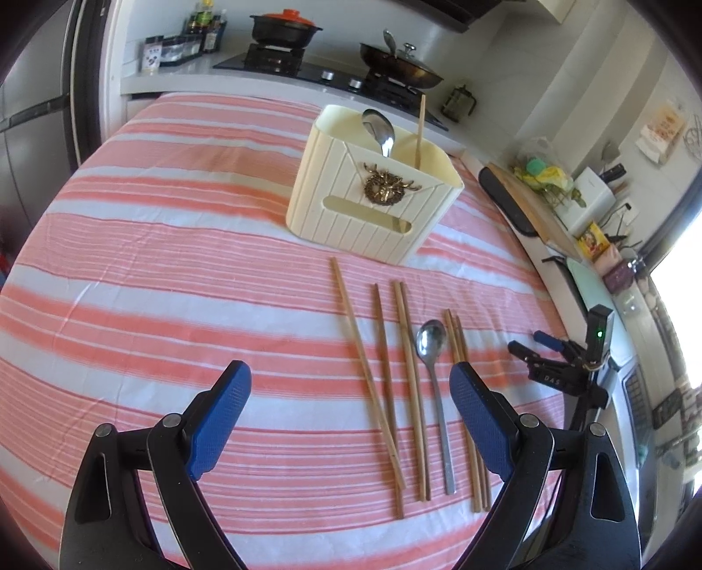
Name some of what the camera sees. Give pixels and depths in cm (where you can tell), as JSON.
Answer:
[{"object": "chopstick", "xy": [420, 132]}, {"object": "spoon", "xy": [382, 130], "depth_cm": 28.7}, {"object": "striped cloth", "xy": [176, 263], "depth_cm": 21.6}]

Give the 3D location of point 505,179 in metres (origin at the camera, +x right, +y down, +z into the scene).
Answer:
(0.408, -0.286, 0.577)

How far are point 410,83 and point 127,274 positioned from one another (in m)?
0.932

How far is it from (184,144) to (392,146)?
31.6cm

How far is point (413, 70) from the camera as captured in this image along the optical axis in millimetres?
624

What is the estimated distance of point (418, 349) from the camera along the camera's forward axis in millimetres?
257

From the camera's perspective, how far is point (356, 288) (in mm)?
280

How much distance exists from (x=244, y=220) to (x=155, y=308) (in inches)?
5.44

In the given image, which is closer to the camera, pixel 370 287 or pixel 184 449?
pixel 184 449

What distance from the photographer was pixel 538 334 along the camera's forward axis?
350mm

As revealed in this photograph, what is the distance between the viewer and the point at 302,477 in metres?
0.159

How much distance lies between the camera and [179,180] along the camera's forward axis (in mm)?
274

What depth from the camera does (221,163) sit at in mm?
319

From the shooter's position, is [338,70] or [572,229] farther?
[338,70]

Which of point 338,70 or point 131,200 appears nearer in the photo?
point 131,200

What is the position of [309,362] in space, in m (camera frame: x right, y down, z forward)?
(-0.032, 0.060, 0.215)

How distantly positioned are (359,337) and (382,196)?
0.130 m

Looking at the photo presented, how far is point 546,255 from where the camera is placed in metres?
0.451
